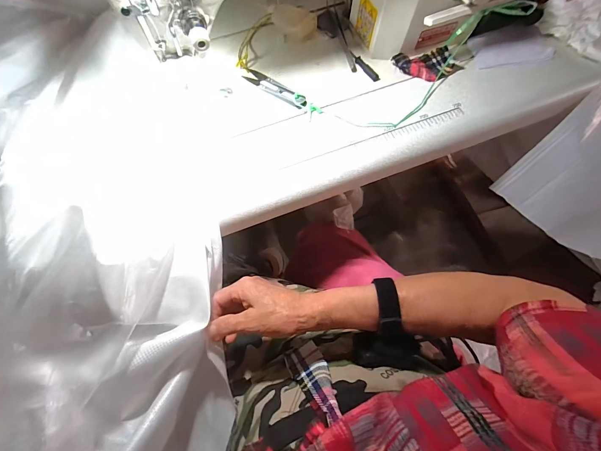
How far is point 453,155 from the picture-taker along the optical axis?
1.042 metres

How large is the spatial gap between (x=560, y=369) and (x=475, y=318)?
0.275 feet

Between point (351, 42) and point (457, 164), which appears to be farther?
point (457, 164)

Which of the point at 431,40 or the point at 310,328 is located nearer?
the point at 310,328

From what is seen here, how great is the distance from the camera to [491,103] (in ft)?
1.332

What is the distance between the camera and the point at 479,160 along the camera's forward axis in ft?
2.091

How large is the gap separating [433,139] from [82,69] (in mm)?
417

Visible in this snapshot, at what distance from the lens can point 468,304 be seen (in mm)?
303

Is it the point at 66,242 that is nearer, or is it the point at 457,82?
the point at 66,242

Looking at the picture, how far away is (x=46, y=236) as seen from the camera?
0.273 m

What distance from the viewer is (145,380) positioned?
310 mm

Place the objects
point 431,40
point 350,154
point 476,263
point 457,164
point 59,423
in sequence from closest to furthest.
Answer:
point 59,423, point 350,154, point 431,40, point 476,263, point 457,164

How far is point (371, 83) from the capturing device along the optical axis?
41.5 cm

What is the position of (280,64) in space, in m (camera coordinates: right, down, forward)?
(-0.028, -0.224, 0.424)

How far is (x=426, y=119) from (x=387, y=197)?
57.2 cm

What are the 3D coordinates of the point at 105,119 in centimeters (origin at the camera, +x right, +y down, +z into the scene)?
(-22.1, -12.1, 33.9)

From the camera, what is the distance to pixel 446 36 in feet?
1.363

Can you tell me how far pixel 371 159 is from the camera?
0.374m

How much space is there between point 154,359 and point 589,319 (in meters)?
0.374

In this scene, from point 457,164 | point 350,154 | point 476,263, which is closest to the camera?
point 350,154

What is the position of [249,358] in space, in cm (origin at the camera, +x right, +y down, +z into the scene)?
(-7.5, 19.3, 45.0)

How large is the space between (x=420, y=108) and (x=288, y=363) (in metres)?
0.359

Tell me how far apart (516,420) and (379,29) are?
419mm
